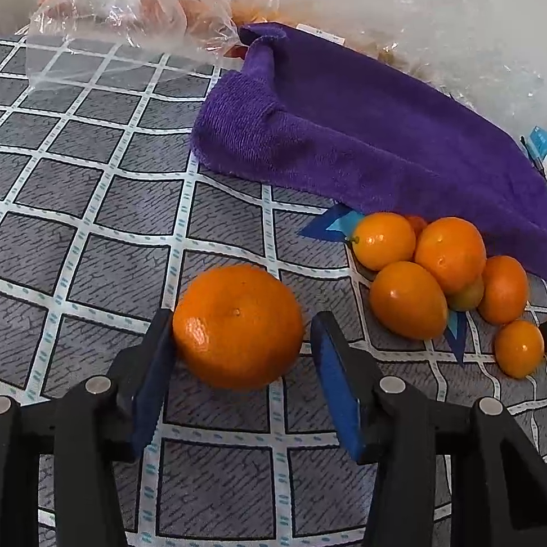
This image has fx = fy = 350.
- width of the orange at 236,318 less than 0.09 m?
- Yep.
- right or left: where does the grey checked cloth at 1,237 have to go to get to the orange at 236,318?
- Right.
- To reach the purple towel at 299,128, does the grey checked cloth at 1,237 need to go left or right, judging by the image?
- Right.
- When the purple towel at 299,128 is moved to the grey checked cloth at 1,237, is the motion up or down in the image?
- Down.
- Would you say the purple towel at 299,128 is farther from the viewer than the orange at 236,318, or closer to the viewer?
- Farther.
- To reach the orange at 236,318 in this image, which way should the purple towel at 299,128 go vertically?
- Down.
